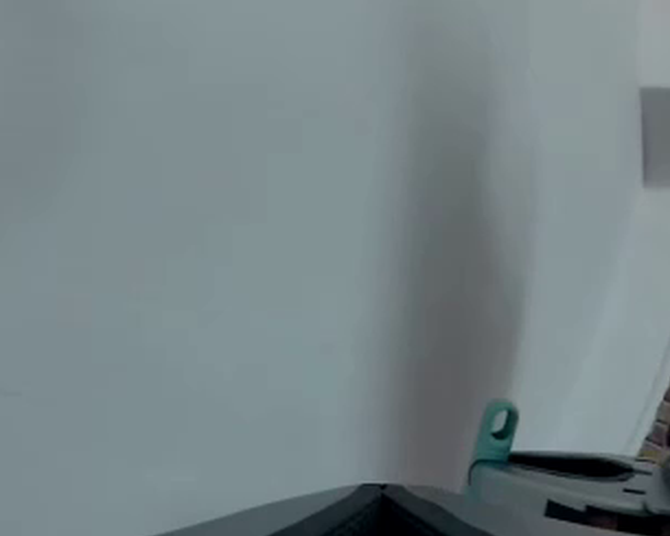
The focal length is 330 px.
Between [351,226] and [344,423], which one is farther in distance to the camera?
[344,423]

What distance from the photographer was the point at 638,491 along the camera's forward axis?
94mm

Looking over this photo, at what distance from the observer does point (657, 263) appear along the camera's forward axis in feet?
1.67

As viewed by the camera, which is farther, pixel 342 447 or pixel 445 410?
pixel 445 410

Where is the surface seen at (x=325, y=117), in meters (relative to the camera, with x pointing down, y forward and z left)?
(-0.095, 0.205, 0.007)

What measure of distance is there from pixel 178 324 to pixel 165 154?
0.09 metres

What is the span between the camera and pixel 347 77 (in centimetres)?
20.6

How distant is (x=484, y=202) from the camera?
295 millimetres

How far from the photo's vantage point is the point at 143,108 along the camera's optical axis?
0.15 metres

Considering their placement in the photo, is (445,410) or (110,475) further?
(445,410)

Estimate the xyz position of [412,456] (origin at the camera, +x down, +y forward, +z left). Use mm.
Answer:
(202, 311, -81)

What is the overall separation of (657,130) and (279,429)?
2.820 ft

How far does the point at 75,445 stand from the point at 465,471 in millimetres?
446

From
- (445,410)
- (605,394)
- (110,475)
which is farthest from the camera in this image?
(605,394)

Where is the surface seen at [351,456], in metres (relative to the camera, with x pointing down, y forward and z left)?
(0.168, 0.265, -0.012)

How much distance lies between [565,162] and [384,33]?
11.85 inches

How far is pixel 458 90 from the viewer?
25.5cm

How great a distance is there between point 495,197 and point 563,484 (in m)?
0.26

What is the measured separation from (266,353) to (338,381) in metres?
0.07

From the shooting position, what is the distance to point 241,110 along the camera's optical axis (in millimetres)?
180

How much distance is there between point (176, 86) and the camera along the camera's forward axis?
161 millimetres

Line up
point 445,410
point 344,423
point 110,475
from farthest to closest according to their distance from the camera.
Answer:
point 445,410 → point 344,423 → point 110,475

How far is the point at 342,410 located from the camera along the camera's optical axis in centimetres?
25.2
